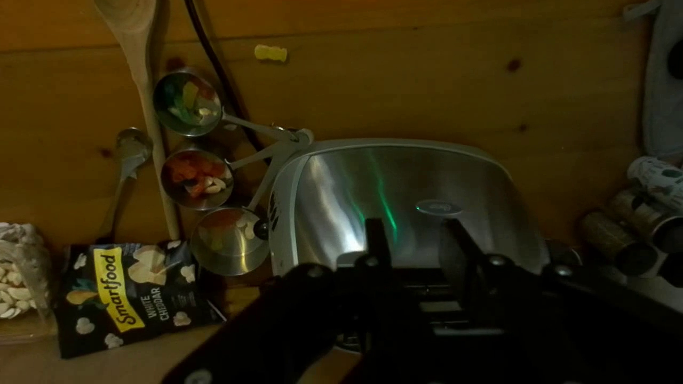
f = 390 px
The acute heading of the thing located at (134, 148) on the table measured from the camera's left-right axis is 63 degrees.
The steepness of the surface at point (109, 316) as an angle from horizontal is 16 degrees.
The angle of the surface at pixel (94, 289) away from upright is 52 degrees.
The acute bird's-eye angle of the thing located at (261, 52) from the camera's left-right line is 7 degrees.
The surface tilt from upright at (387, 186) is 7 degrees.
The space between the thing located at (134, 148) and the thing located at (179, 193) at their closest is 16 mm.
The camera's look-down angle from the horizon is 59 degrees.
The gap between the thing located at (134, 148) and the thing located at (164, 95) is 22 mm.
